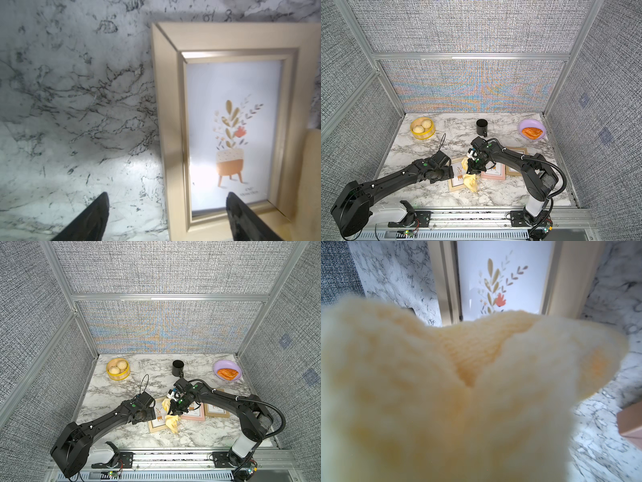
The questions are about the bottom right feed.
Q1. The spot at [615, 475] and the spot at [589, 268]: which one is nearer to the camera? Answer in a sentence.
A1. From the camera's viewpoint, the closer of the spot at [615, 475] and the spot at [589, 268] is the spot at [589, 268].

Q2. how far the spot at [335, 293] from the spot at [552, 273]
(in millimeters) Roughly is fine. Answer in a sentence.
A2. The straight-line distance between the spot at [335, 293] and the spot at [552, 273] is 645 mm.

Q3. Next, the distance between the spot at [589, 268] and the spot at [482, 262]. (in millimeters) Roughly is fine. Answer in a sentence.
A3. From the spot at [589, 268] to the spot at [482, 262] it is 87 mm.

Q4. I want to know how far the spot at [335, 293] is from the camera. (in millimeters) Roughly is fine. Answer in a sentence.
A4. The spot at [335, 293] lies at roughly 429 mm from the camera.

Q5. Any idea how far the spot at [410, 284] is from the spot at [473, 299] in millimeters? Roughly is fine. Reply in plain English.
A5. Straight-line distance, the spot at [410, 284] to the spot at [473, 299]: 159 mm.

